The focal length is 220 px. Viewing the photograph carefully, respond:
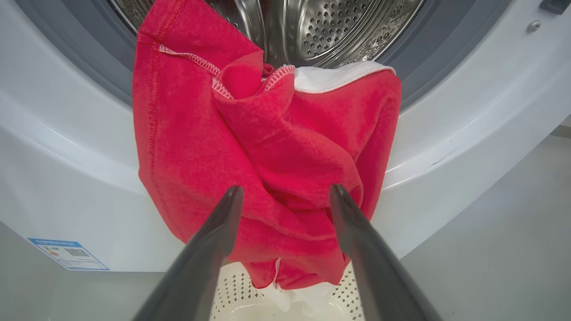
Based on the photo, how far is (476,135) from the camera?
18.0 cm

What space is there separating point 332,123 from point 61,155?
22.6 centimetres

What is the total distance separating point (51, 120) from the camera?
15.7 centimetres

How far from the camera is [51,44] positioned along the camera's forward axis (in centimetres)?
13.2

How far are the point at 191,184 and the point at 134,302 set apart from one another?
1.123ft

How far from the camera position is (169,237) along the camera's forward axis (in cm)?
26.1

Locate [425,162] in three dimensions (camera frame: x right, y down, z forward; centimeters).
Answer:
(13.3, 0.7, 20.1)

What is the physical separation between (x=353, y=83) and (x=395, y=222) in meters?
0.20

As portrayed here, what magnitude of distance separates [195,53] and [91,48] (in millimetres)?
84

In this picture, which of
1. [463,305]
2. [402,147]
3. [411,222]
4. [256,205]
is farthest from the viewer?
[463,305]

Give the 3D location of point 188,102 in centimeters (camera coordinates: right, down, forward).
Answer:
(-7.0, -3.9, 15.9)

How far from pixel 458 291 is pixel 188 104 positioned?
58.7cm

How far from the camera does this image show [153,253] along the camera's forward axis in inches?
11.34

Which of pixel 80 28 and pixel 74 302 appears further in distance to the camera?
pixel 74 302

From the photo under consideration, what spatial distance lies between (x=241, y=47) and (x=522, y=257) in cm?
76.9

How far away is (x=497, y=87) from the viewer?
0.524ft

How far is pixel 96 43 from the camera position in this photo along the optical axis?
0.17m

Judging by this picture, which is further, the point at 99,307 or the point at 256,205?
the point at 99,307

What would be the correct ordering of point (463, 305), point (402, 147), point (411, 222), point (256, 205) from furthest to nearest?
1. point (463, 305)
2. point (411, 222)
3. point (402, 147)
4. point (256, 205)

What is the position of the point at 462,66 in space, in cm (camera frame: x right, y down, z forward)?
(13.0, -6.4, 15.2)

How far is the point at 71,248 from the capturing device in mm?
269

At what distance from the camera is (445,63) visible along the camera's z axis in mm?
151
